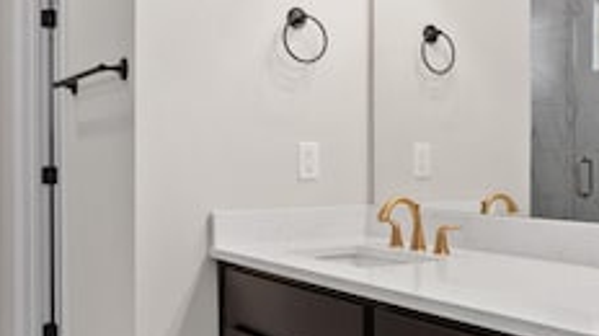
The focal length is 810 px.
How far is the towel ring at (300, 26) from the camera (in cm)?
245.5
